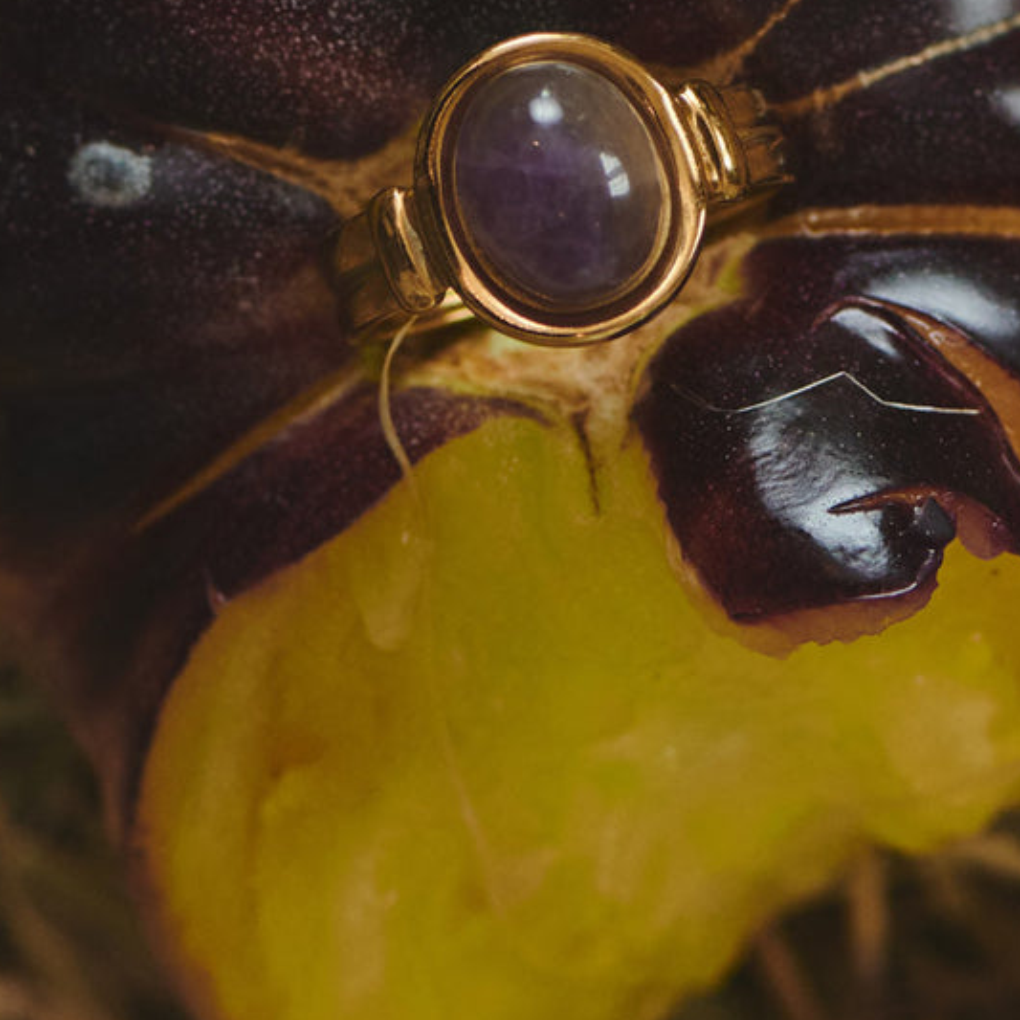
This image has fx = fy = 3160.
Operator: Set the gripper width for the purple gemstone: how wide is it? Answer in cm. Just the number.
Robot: 1.0
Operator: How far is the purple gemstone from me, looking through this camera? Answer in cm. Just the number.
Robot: 14.8
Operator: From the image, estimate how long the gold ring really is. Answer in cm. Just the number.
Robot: 2.2
